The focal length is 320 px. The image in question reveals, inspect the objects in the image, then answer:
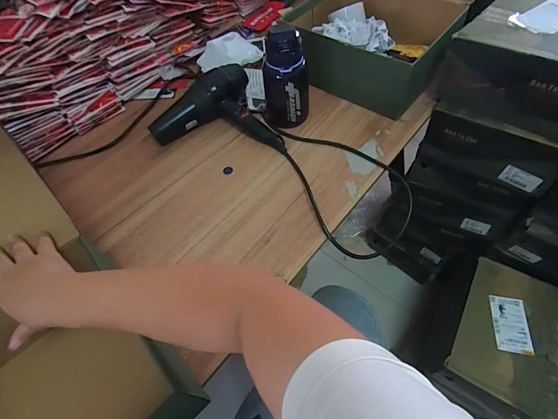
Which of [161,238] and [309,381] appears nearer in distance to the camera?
[309,381]

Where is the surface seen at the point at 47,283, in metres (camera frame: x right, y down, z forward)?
(-0.243, 0.078, 0.335)

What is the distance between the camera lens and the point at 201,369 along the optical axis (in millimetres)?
436

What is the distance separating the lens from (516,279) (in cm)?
80.8

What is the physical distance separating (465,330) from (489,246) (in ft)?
0.909

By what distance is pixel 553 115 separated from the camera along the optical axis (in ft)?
1.810

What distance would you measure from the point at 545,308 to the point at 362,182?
23.37 inches

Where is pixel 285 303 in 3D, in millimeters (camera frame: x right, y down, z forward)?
(5, 75, 254)

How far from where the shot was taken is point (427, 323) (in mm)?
993

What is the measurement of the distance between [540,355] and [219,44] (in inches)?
41.04

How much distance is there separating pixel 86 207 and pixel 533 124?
2.774ft

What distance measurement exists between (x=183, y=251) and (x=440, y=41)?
2.020 ft

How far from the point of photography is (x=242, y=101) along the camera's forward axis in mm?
756

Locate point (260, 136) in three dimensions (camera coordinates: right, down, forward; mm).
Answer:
(-39, -153, 671)

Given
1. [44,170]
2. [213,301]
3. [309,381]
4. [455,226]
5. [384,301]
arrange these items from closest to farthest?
[309,381], [213,301], [44,170], [455,226], [384,301]

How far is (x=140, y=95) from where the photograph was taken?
810 millimetres

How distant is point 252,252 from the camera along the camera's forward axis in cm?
53.6

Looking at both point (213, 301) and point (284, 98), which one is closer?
point (213, 301)

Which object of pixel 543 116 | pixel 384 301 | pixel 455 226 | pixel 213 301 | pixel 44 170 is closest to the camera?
pixel 213 301

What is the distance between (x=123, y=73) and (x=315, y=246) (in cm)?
61.6

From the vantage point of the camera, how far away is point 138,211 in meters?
0.606

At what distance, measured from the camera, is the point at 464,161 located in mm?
710
